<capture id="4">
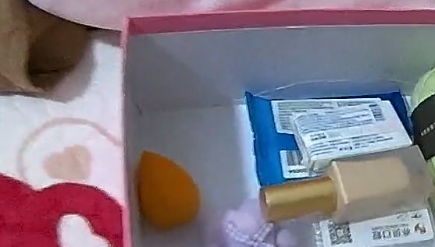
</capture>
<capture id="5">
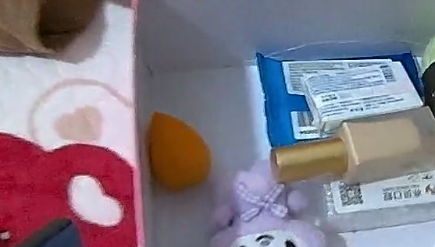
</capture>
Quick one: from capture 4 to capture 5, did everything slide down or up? Up
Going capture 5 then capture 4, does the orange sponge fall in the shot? Yes
